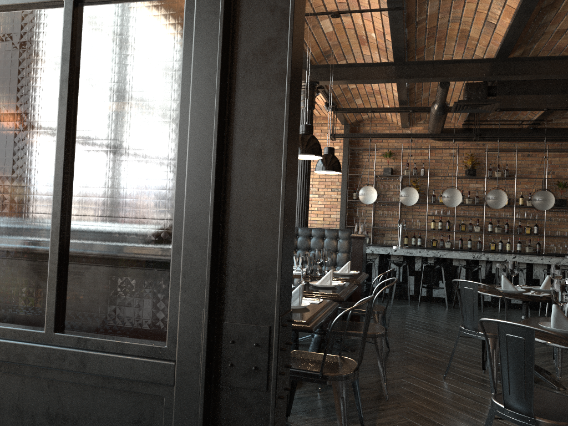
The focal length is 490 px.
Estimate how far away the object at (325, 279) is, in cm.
391.2
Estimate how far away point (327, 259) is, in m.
5.091
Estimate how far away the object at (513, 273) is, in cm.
443.1
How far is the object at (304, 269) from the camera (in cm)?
406.2
